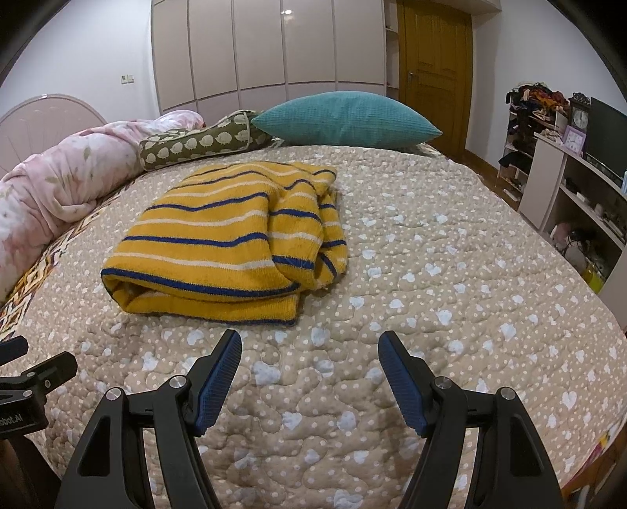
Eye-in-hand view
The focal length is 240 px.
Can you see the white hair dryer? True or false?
false
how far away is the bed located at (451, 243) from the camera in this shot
23.0 centimetres
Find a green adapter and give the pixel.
green adapter not visible
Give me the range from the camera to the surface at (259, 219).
17.5 centimetres
